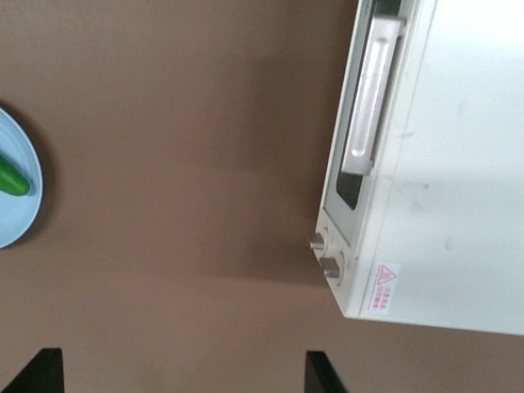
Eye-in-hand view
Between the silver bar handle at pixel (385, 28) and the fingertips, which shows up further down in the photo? The fingertips are further down in the photo.
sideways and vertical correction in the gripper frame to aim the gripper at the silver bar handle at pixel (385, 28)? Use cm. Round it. Move 15 centimeters to the right and 18 centimeters up.
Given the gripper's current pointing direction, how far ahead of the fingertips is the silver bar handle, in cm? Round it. Looks like 20 centimeters.
